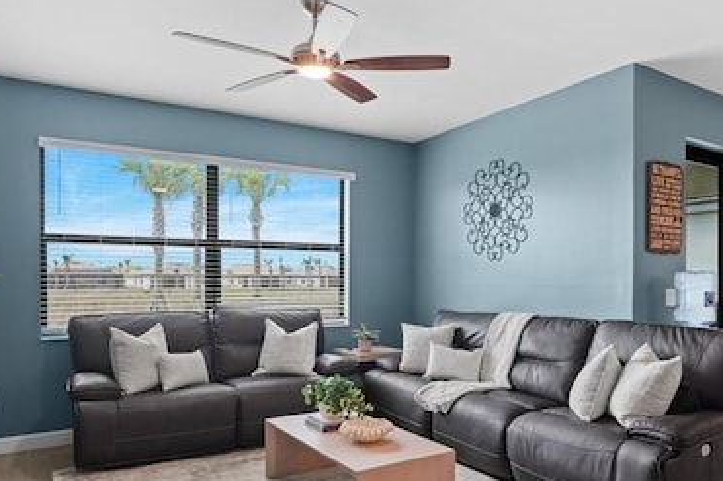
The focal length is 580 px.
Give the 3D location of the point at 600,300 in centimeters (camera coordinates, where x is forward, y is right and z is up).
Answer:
(410, 176, -44)

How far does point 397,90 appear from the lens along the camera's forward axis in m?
4.66

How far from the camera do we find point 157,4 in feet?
10.9

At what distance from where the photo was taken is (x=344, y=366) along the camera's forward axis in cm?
479

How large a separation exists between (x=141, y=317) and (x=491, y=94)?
3.27 m

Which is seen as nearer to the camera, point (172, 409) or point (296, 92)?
point (172, 409)

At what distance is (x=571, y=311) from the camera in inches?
171

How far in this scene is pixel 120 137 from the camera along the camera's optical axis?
4964mm

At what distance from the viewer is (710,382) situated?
2966 millimetres

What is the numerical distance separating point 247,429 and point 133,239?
1912 millimetres

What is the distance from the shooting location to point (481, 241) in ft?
17.5

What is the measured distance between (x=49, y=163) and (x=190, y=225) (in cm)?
113

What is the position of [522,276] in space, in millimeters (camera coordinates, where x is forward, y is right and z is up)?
(4816, 1377, -312)

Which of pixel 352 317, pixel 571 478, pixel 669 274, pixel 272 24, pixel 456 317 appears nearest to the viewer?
pixel 571 478

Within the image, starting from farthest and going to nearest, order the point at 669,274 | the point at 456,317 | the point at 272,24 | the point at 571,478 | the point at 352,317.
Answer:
1. the point at 352,317
2. the point at 456,317
3. the point at 669,274
4. the point at 272,24
5. the point at 571,478

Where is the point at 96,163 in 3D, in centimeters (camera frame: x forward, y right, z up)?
(495, -211, 60)

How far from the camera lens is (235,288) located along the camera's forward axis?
5422 millimetres

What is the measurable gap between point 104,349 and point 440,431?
8.24ft

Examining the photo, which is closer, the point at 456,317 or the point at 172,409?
the point at 172,409

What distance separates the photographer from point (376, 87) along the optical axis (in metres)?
4.57

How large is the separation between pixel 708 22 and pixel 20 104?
4.72m

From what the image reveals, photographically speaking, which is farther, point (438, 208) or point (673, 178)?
point (438, 208)

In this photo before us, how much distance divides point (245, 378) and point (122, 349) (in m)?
0.94
